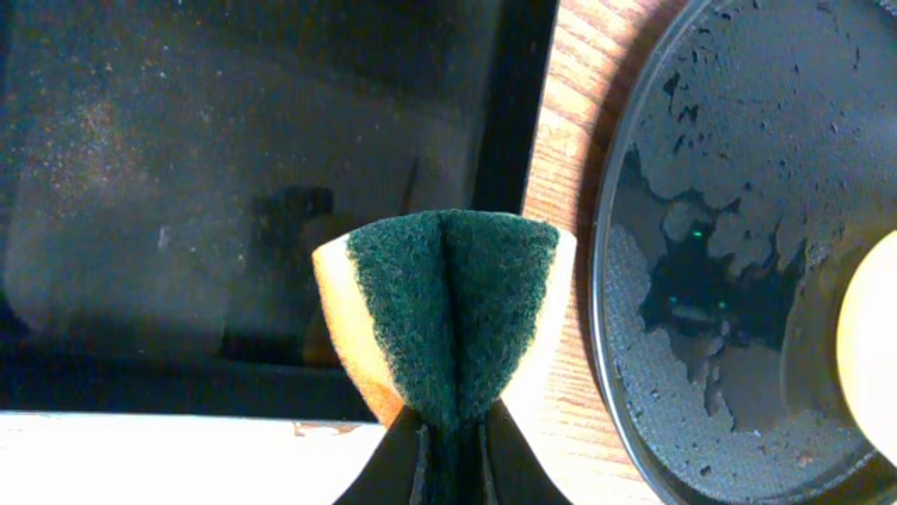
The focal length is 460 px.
how far till the fingertips are even with the green sponge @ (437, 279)
Answer in millimeters. Digits only.

7

You're looking through the wrist camera. How would you move to aim straight at the green sponge (millimeters)?

left by 2, up by 29

